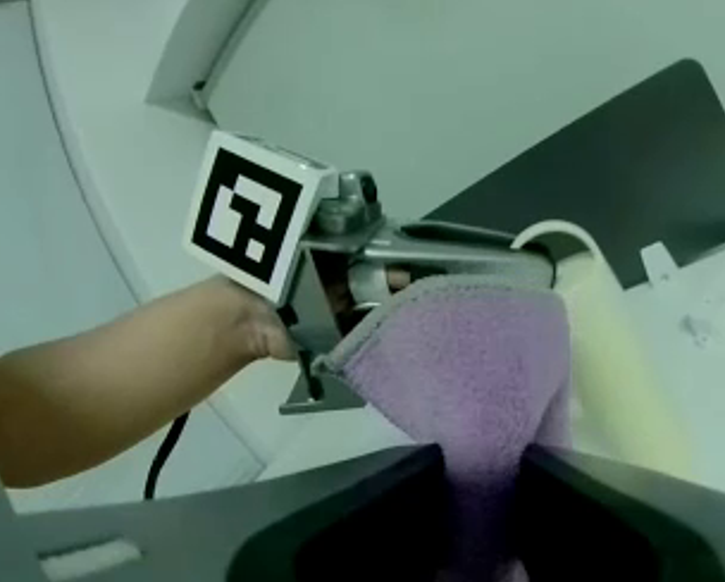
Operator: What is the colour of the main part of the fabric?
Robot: Purple
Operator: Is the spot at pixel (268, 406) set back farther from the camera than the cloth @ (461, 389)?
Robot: Yes.
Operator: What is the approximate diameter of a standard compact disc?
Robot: About 12 centimetres
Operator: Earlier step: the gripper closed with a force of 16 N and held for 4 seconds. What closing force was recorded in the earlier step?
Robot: The recorded closing force was 16 N.
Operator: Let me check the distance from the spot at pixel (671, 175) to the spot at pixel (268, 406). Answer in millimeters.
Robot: 1005 millimeters.
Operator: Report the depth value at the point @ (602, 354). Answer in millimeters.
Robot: 160 millimeters.
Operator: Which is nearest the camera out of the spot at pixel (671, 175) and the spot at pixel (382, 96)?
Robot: The spot at pixel (671, 175).
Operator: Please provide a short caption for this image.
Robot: Gripper and hand working with fabric
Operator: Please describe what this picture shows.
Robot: A gripper at the bottom edge grasps a cloth, while a person's arm reaches in from the left beside a metal device bearing a square marker, with a pale curved object to the right.
